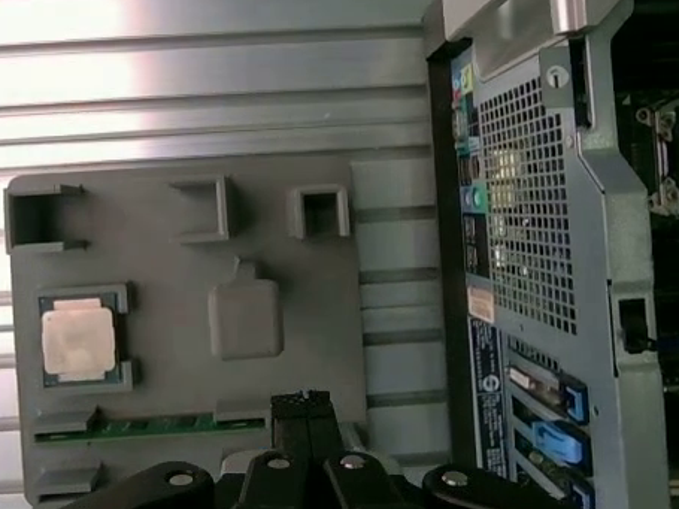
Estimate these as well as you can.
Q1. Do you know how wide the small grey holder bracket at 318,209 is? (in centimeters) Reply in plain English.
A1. A grasp on the small grey holder bracket at 318,209 requires a jaw opening of about 3.4 cm.

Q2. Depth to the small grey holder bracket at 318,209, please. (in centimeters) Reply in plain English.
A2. Seen from the camera, the small grey holder bracket at 318,209 lies at a depth of 36.6 cm.

